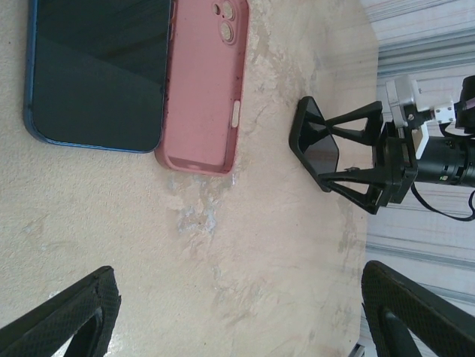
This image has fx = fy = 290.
Based on this photo, what's the distance between the blue phone at pixel column 95, row 69 and the spot at column 154, row 264?
Options: 0.065 meters | 0.224 meters | 0.035 meters | 0.121 meters
0.121 meters
Based on this photo, what's the distance between the spot at column 352, row 342 and the pink case at pixel column 203, row 87?
Options: 1.173 meters | 0.663 meters
0.663 meters
Based on this photo, what's the distance between the spot at column 128, row 142 and the spot at column 417, row 98?
Options: 1.421 meters | 0.277 meters | 0.824 meters | 0.478 meters
0.277 meters
Based on this photo, what's the distance between the spot at column 317, row 312 and the spot at column 429, row 258?
Options: 0.393 meters | 0.214 meters
0.393 meters
